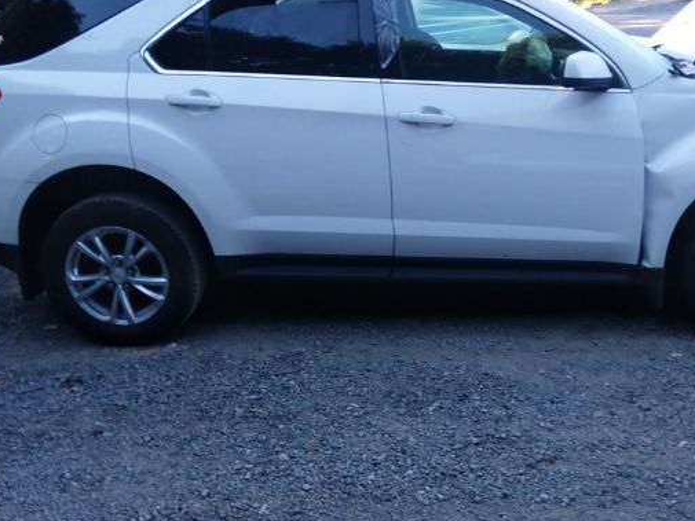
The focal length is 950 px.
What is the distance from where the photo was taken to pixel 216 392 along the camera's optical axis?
173 inches

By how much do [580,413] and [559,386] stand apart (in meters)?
0.26

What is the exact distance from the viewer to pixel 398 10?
15.3 feet

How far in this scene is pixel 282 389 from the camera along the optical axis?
4399 mm

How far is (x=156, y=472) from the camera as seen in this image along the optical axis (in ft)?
12.2

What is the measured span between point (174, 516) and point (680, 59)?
3.53 metres

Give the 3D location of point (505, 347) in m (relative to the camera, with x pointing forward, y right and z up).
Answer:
(4.71, 0.79, -0.43)

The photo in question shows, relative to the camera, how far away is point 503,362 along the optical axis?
4.53 m

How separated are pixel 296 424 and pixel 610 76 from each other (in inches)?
86.2

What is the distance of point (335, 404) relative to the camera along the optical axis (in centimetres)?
422

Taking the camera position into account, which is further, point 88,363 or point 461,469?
point 88,363

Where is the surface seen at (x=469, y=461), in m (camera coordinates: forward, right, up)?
(3.66, 0.48, -0.78)

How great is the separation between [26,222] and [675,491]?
337 cm

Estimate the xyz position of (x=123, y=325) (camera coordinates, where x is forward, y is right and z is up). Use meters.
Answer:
(4.90, -1.13, -0.33)

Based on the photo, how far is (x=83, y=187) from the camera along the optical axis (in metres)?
4.87

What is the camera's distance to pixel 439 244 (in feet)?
15.4

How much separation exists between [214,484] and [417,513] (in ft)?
2.60

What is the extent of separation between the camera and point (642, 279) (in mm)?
4612

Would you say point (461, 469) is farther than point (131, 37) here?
No

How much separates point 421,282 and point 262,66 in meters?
1.34

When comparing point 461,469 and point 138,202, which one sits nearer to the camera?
point 461,469
